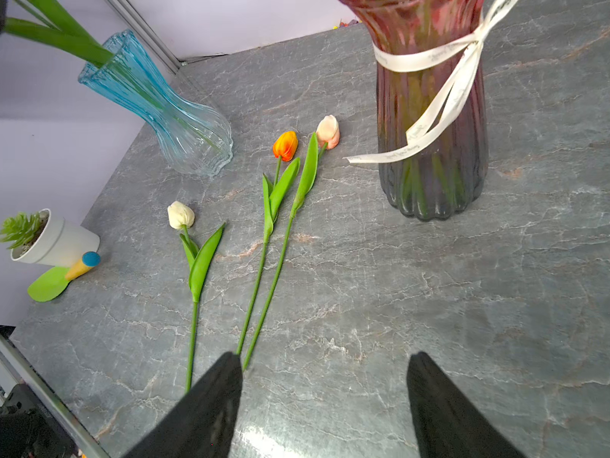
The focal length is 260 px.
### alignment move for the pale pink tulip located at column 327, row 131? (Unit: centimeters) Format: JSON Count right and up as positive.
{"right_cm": 0.5, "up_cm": 3.5}

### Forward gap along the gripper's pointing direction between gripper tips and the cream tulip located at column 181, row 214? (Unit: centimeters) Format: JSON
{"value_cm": 29.6}

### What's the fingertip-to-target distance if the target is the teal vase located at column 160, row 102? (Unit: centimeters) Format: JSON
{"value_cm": 40.1}

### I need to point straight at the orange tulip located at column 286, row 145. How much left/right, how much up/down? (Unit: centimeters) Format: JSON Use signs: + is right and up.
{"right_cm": -5.5, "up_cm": 1.3}

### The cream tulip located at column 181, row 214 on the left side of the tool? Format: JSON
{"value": true}

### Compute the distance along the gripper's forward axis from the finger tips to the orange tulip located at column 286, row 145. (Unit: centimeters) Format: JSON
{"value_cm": 32.4}

